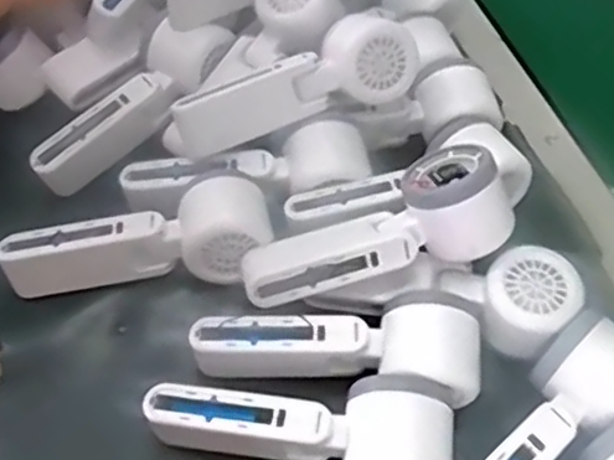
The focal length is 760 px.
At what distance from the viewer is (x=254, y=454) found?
428 mm

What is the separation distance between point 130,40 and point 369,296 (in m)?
0.257

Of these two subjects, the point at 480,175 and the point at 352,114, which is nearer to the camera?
the point at 480,175

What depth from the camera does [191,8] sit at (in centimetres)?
51.4

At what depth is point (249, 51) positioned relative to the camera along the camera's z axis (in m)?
0.535

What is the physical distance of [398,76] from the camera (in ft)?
1.658

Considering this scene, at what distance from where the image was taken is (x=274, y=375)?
0.453 meters

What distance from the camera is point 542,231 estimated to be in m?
0.523

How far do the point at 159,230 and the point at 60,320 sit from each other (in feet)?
0.289

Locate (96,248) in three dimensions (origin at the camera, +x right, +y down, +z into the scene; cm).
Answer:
(-12.9, 1.1, 46.6)

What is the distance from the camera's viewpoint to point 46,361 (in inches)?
18.04

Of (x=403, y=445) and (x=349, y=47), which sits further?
(x=349, y=47)

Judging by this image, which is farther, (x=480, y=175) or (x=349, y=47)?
(x=349, y=47)

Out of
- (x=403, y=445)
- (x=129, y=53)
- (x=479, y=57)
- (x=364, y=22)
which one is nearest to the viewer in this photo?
(x=403, y=445)

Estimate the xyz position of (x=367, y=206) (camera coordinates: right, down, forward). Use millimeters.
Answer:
(39, -15, 479)

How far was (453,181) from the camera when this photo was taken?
43.9cm

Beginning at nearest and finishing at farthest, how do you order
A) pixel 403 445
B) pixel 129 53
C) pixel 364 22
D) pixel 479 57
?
pixel 403 445
pixel 364 22
pixel 129 53
pixel 479 57

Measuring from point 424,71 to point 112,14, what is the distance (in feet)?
0.734

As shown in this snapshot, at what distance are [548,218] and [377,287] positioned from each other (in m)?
0.147

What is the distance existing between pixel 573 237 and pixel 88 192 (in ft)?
1.133

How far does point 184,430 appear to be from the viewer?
41.8cm

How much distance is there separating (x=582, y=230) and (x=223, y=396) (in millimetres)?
275

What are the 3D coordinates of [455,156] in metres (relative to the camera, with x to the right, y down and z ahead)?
(0.092, -0.045, 0.464)
